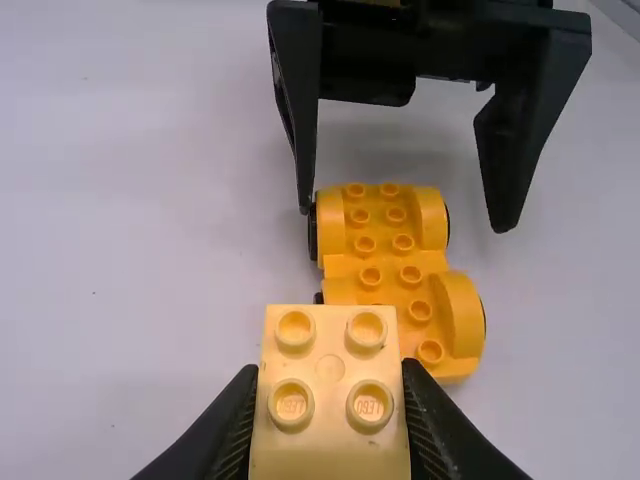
Which would the camera see as farther away: the surface at (526, 428) or the surface at (450, 72)?
surface at (450, 72)
Would you say the surface at (532, 314) is behind the surface at (156, 387), depth-wise, from the camera's view? Reply YES or NO.
YES.
what is distance of the surface at (189, 44) to the camera
[centimetres]
31.7
How much farther from the camera is the surface at (441, 187) than the surface at (65, 295)? [centimetres]
5.2
Using depth, how far is the surface at (65, 295) from the surface at (450, 72)? [centimetres]
20.4
